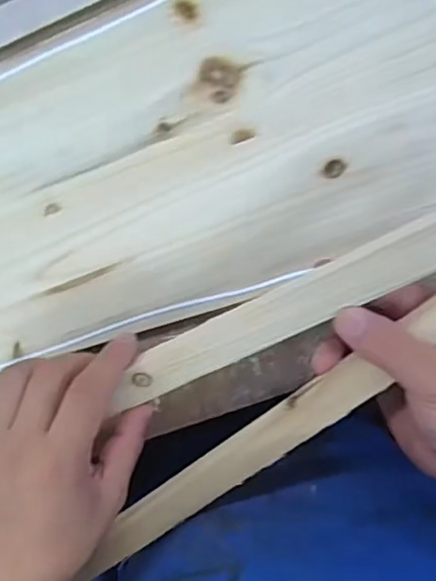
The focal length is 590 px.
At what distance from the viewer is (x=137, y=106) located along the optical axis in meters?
0.43

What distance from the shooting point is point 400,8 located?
0.42 m

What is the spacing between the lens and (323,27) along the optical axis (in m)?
0.43

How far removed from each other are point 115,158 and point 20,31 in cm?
10.7

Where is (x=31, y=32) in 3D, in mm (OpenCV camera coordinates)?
(-130, -176, 428)

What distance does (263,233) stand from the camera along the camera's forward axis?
41.7cm

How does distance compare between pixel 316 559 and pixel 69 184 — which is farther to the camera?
pixel 69 184

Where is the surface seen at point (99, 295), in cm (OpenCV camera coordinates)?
(-8.6, 0.5, 42.3)

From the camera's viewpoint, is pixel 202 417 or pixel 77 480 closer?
pixel 77 480

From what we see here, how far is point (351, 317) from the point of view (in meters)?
0.31

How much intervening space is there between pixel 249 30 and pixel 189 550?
0.35 metres

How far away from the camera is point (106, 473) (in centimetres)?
34.0

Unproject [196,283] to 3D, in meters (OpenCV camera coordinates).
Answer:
(-0.016, -0.003, 0.417)

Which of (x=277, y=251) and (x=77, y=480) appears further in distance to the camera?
(x=277, y=251)

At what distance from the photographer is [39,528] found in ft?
0.98

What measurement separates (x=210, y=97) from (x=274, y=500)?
0.28 metres

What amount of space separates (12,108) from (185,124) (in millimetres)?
125

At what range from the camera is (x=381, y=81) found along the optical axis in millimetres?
426

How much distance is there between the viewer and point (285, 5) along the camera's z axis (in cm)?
42.9

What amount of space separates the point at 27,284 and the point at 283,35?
0.817 ft

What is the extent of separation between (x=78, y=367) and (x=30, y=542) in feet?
0.32
